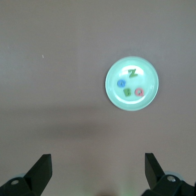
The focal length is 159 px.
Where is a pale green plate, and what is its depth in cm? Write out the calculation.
Location: (132, 83)
Endpoints: (131, 56), (131, 110)
Size in pixels = 110 − 56 = 54 px
Real size ≈ 20.1 cm
Depth = focal length × real size / size in pixels = 159 × 20.1 / 54 = 59.2 cm
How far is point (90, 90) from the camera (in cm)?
61.0
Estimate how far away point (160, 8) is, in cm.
56.8
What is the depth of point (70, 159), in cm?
64.9
